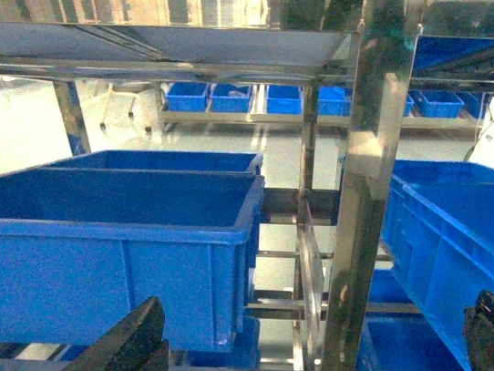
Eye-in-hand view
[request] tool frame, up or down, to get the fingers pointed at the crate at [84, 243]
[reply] down
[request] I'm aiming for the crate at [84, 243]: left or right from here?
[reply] left
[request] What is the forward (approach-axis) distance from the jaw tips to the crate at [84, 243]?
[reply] around 27.3 cm
